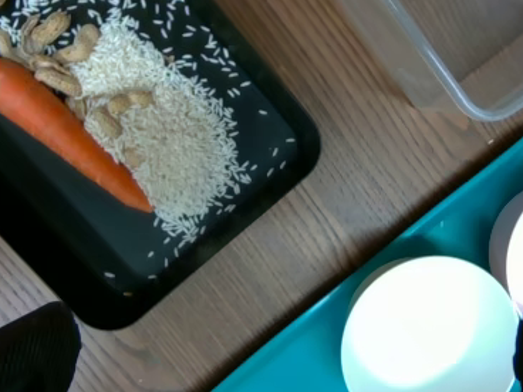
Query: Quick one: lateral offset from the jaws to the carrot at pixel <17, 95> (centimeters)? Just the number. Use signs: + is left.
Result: 17.0
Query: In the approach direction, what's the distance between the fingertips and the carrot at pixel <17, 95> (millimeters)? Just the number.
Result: 197
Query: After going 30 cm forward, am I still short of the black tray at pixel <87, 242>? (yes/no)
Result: No.
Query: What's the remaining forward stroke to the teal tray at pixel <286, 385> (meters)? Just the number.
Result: 0.156
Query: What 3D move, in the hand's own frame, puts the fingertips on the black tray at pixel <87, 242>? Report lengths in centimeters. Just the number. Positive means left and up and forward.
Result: [14.3, -11.1, 18.5]
